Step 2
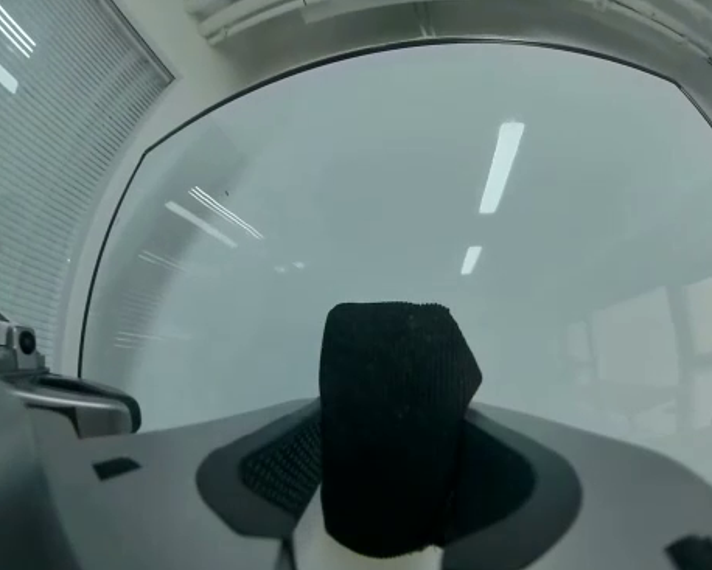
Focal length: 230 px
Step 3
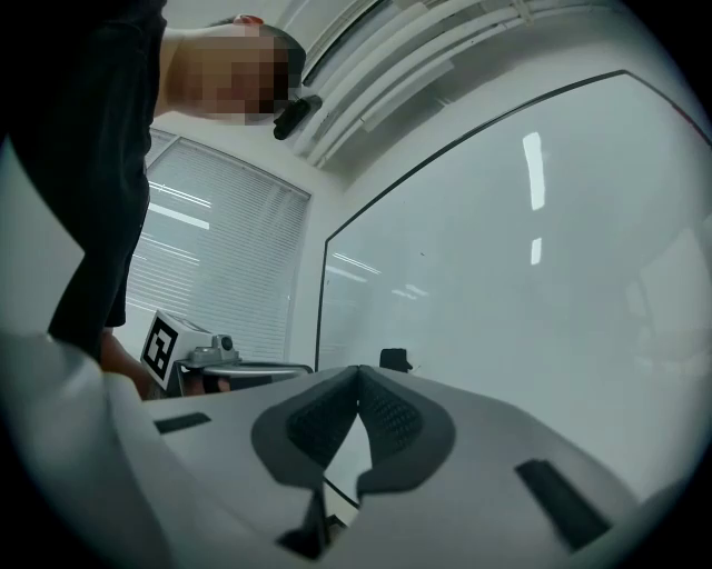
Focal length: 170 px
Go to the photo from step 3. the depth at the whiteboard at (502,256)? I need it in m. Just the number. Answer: 0.212
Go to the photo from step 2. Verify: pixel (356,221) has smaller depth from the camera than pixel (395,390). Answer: No
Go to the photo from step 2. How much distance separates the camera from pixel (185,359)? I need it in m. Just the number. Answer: 0.204
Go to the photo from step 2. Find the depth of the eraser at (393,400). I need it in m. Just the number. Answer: 0.083
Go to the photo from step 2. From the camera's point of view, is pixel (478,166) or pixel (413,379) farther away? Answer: pixel (478,166)
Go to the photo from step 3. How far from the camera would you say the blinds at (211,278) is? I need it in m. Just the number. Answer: 0.675
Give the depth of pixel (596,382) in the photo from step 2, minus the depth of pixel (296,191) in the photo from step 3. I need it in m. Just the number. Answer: -1.033
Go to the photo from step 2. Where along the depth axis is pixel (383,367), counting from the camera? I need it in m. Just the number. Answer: 0.088
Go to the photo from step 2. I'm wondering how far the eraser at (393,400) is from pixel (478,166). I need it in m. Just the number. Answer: 0.187
